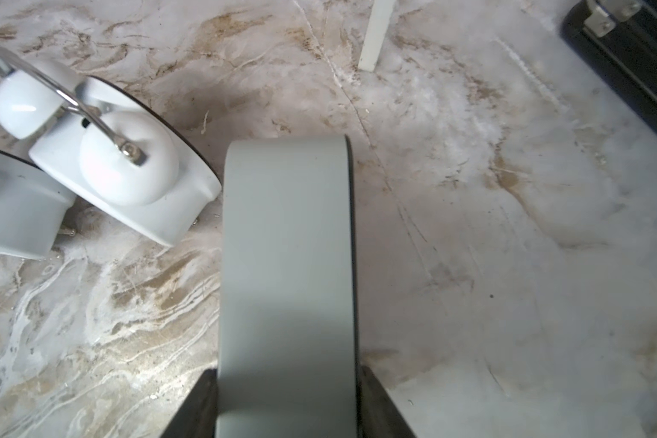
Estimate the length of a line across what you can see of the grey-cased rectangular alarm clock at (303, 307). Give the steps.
True size ≈ 4.0 cm
Endpoints: (220, 309), (355, 306)
Size in the image = sqrt((355 - 220)^2 + (309 - 306)^2) = 135 px
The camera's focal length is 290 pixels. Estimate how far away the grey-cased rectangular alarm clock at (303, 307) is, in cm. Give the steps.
Distance = focal length * true size / size in the image = 290 * 4.0 / 135 = 8.6 cm
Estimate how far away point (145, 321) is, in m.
0.20
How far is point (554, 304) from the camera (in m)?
0.18
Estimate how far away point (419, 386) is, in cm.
17.8
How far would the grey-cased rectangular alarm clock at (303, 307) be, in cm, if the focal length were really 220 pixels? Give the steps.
Distance = focal length * true size / size in the image = 220 * 4.0 / 135 = 6.5 cm
